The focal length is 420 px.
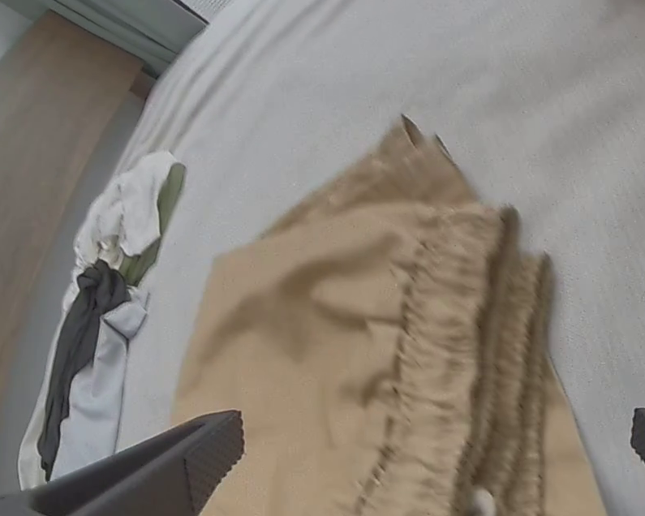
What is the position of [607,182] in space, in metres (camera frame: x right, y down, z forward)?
(0.104, -0.027, 0.130)

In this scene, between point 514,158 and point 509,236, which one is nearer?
point 509,236

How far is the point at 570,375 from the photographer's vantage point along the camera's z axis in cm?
12.3

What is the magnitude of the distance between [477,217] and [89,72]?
1.45m

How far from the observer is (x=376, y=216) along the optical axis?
0.19 metres

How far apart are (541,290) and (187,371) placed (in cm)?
22.4

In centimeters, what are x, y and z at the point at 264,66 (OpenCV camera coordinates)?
(-8.5, -24.5, 52.4)

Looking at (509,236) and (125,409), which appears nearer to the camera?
(509,236)

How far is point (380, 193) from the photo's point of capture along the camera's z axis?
0.696ft

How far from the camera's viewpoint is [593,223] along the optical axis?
131mm

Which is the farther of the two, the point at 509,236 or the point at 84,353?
the point at 84,353

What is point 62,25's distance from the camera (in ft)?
3.90

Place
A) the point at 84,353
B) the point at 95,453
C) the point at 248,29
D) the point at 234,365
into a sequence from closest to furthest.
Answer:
the point at 234,365, the point at 95,453, the point at 84,353, the point at 248,29

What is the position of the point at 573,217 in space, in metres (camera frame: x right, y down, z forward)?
(0.094, -0.014, 0.139)

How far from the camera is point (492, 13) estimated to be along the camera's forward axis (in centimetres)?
22.0

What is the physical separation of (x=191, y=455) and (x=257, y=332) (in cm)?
14.0

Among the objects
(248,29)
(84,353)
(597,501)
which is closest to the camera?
(597,501)

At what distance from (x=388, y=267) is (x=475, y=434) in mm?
76

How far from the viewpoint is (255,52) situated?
23.10 inches

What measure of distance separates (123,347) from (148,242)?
0.462 ft

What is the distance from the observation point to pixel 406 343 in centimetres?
14.6

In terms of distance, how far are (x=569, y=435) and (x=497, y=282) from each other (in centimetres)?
5.8

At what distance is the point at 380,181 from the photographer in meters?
0.21
